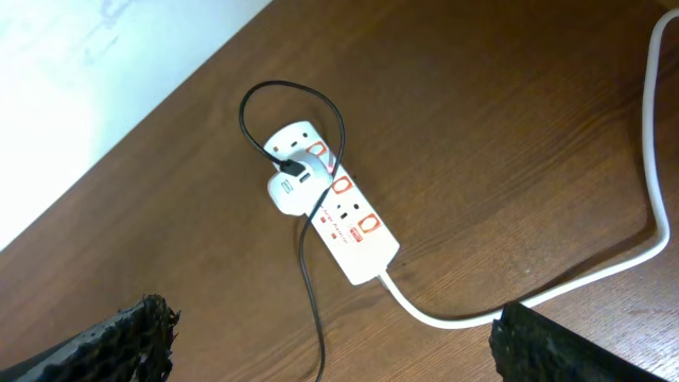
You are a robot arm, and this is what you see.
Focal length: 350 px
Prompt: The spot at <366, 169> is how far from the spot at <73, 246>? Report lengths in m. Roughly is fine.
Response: 0.47 metres

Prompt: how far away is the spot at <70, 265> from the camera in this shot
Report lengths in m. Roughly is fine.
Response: 0.52 metres

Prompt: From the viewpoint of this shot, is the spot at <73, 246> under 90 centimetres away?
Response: yes

